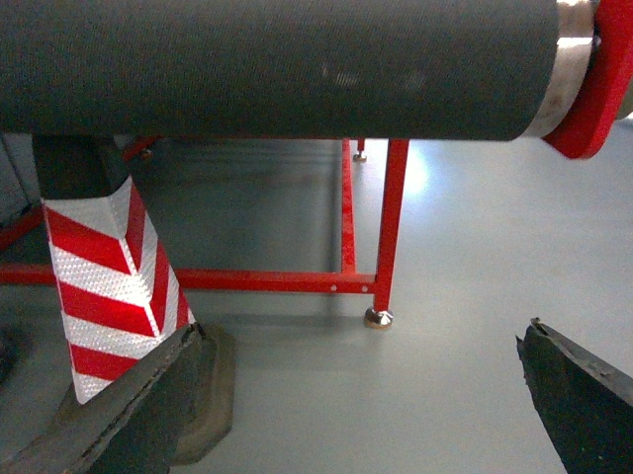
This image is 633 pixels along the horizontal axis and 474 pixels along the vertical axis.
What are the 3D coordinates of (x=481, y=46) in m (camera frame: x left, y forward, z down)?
(-0.083, 0.207, -0.105)

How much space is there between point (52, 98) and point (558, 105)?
295 millimetres

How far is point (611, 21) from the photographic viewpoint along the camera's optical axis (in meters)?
0.210

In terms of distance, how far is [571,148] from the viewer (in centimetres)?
24.3

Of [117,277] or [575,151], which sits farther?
[117,277]

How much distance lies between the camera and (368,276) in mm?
1063

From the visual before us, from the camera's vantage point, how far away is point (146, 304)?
0.701 m

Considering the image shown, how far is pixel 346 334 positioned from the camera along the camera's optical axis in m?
1.084

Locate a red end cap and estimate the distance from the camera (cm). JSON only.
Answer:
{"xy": [583, 90], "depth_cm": 22.8}

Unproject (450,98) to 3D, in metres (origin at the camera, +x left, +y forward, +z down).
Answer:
(-0.072, 0.222, -0.083)

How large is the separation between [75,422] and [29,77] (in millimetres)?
229

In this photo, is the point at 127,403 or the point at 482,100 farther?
the point at 482,100

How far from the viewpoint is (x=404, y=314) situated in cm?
115.9

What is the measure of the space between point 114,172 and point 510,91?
61.0 cm

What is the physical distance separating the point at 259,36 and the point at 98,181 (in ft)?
1.674

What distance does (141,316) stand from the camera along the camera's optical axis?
706 millimetres

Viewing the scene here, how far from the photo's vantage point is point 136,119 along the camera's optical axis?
0.243 metres

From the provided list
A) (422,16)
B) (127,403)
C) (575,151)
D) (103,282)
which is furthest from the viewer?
(103,282)
